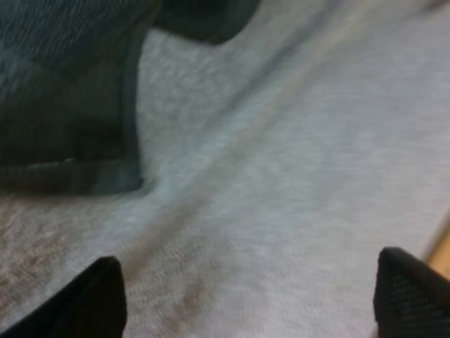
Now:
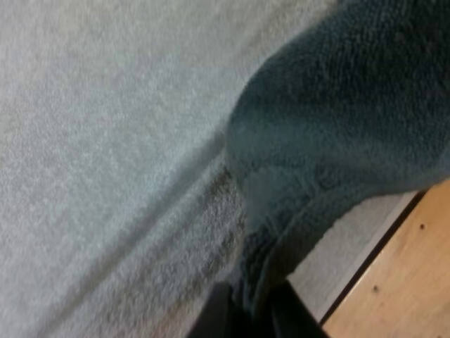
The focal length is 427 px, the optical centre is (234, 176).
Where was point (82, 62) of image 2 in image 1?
out of view
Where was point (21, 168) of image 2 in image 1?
out of view
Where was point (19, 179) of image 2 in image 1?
out of view
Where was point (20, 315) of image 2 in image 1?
out of view
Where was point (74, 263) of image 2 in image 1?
out of view
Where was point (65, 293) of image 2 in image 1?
out of view
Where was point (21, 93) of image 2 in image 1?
out of view
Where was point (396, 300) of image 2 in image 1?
out of view
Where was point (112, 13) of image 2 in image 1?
out of view
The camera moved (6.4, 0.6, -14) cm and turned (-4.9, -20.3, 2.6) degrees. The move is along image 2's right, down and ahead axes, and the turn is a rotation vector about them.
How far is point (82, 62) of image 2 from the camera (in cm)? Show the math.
Same point in image 1: out of view, so can't triangulate
Depth ≈ 40.6 cm
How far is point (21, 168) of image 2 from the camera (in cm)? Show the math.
Same point in image 1: out of view, so can't triangulate
Depth ≈ 40.6 cm
